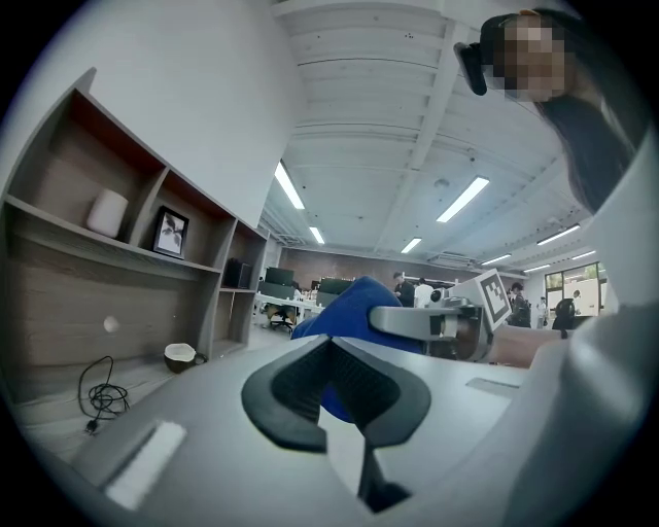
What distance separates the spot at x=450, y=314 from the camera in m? Relative to the camera, the spot at x=450, y=314 sits at a depth of 0.14 m.
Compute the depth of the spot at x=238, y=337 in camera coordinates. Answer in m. The spot at x=238, y=337 sits 0.69 m from the camera.
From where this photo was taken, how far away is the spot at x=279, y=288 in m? In this image, the depth of the spot at x=279, y=288 is roughly 2.96 m.
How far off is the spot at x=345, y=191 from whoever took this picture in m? Measured from the camera, the spot at x=345, y=191 is 2.84 m away.
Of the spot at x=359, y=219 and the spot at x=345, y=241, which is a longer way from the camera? Of the spot at x=359, y=219 and the spot at x=345, y=241, the camera is farther from the spot at x=345, y=241.
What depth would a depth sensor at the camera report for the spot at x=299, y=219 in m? Measured from the camera, the spot at x=299, y=219 is 4.25 m away.
